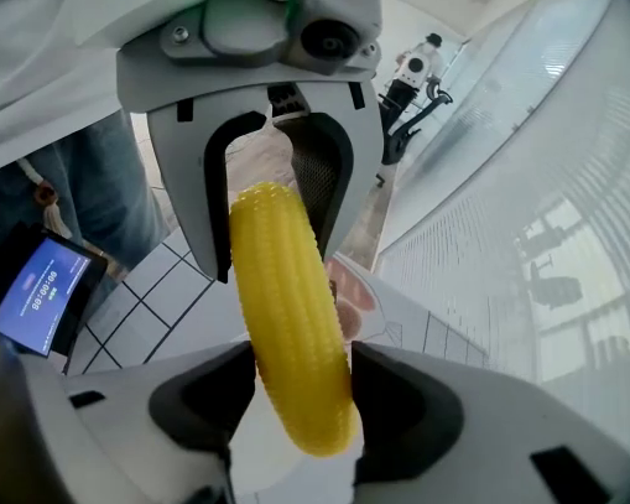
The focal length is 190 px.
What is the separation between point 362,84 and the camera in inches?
2.63

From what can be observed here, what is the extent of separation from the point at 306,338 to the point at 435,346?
0.893ft

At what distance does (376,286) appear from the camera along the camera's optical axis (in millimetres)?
267

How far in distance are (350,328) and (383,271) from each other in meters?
0.959

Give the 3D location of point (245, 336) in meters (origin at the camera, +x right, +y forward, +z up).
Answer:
(-0.070, 0.174, -0.087)

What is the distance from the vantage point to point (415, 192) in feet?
4.113

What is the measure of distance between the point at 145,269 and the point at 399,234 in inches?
48.45

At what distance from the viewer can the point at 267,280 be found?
83mm

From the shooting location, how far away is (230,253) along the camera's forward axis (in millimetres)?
93

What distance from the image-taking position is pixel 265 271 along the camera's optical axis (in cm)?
8.2

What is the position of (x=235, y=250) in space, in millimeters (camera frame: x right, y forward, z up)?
(-39, 87, 1)

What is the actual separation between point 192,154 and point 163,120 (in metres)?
0.017

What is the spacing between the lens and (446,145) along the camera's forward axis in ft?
3.666

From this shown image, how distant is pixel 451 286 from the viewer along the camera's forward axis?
0.546 m

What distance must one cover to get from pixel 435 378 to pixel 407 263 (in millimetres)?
954

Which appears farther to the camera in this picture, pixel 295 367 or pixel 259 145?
pixel 259 145

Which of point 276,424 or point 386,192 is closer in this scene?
point 276,424

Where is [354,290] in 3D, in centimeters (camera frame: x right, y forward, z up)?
(5.4, 25.0, -5.2)

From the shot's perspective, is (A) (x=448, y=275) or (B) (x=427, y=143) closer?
(A) (x=448, y=275)

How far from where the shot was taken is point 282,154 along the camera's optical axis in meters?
1.467

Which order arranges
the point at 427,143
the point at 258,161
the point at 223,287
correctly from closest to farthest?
the point at 223,287 < the point at 258,161 < the point at 427,143

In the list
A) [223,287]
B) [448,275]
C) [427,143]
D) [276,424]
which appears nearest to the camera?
[276,424]

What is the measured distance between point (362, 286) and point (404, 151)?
1516 mm
